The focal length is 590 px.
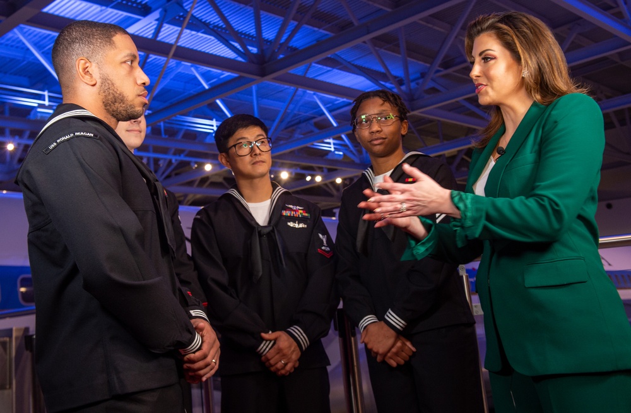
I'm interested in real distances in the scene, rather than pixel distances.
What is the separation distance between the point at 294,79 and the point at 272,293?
6.55 meters

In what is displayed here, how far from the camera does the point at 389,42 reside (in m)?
10.1

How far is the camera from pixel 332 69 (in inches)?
425

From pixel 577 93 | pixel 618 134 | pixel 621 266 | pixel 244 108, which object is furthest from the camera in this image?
pixel 618 134

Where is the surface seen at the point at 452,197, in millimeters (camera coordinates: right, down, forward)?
(365, -24, 1562)

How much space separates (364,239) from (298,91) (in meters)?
9.50

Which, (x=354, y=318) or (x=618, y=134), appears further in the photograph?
(x=618, y=134)

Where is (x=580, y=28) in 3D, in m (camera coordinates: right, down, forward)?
(4.27, -2.87, 9.46)

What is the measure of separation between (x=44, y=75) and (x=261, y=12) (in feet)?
13.7

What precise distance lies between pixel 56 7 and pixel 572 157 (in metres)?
7.64

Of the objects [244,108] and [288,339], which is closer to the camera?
[288,339]

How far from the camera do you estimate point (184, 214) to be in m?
7.80

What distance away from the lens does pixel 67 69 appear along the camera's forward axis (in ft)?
6.65

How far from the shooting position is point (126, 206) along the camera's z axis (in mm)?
1753

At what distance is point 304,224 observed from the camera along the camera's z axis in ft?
10.2

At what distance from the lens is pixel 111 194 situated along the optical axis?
1.72m

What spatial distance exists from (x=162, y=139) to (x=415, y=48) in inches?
204

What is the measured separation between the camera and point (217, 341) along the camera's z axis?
7.00 feet

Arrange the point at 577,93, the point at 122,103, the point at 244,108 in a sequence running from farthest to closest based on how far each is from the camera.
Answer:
1. the point at 244,108
2. the point at 122,103
3. the point at 577,93

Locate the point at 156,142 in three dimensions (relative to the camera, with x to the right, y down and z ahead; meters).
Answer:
(-3.12, -1.25, 11.52)

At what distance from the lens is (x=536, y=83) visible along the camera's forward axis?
5.81 feet

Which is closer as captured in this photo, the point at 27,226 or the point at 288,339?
the point at 288,339

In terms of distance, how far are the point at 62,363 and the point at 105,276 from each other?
12.0 inches
